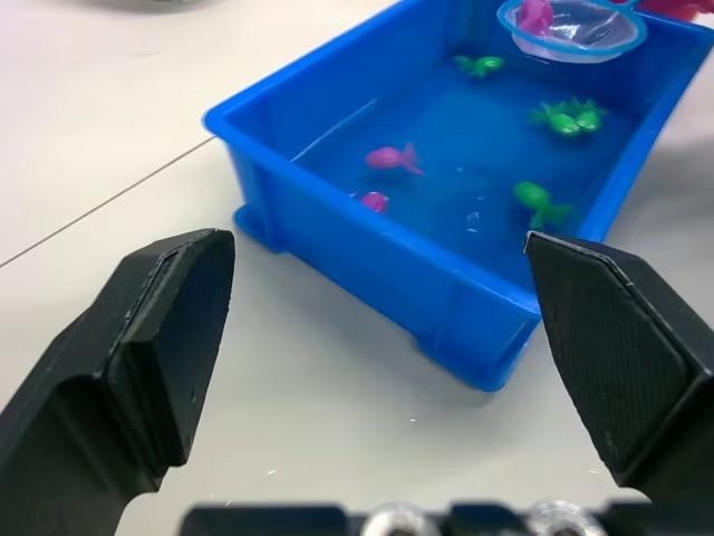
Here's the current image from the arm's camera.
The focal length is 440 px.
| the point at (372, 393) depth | 0.212 m. |
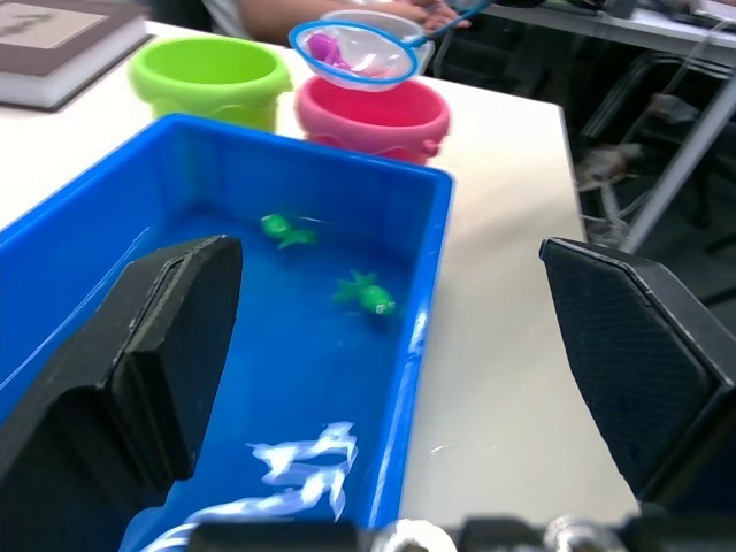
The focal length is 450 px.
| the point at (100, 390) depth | 0.052 m. |
